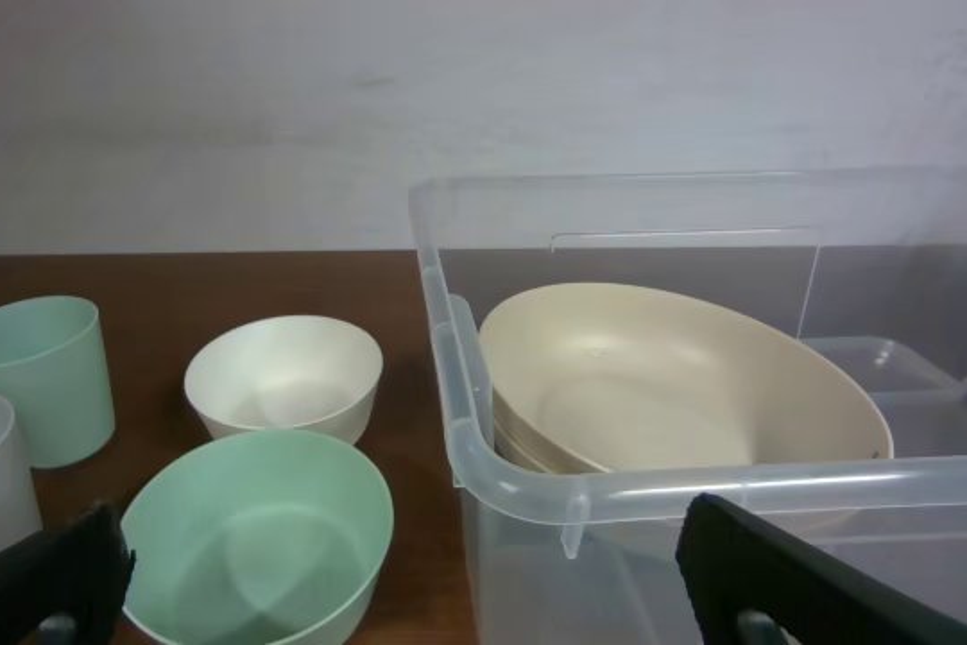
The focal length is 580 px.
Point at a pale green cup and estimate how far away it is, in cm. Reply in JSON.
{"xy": [24, 368], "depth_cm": 30.1}
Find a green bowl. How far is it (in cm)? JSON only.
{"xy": [258, 522], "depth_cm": 30.6}
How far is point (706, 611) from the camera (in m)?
0.088
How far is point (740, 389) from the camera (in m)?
0.360
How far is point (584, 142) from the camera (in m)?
0.577
